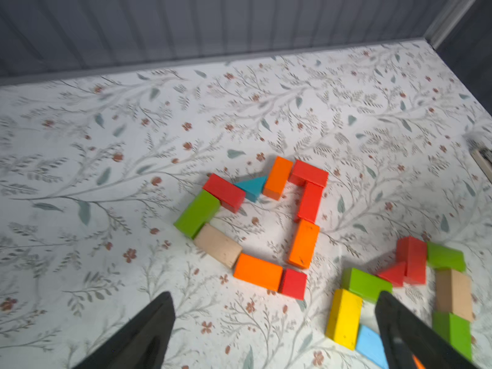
Sideways move to line up with the green brick @ (x=445, y=258), please.
[a] 261 millimetres right
[b] 261 millimetres left
Answer: [a] 261 millimetres right
Which way should you move, and how far in each direction, so you point directly at the yellow block @ (x=342, y=323)?
[a] 86 millimetres right, 175 millimetres down
[b] 86 millimetres right, 175 millimetres up
[c] 86 millimetres left, 175 millimetres up
[d] 86 millimetres left, 175 millimetres down
Answer: [a] 86 millimetres right, 175 millimetres down
Work out how far left or right the green block @ (x=201, y=210) is from the claw.
[a] 100 millimetres right
[b] 100 millimetres left
Answer: [b] 100 millimetres left
Tool tip moves 170 millimetres along its heading. Still short of the light blue block @ (x=369, y=343) afterwards?
[a] Yes
[b] No
Answer: [b] No
